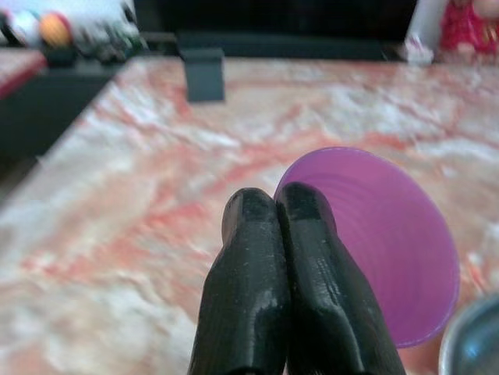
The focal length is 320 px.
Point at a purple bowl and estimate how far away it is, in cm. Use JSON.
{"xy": [392, 230], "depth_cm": 13.8}
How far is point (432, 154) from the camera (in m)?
0.429
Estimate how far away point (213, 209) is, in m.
0.334
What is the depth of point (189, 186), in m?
0.364
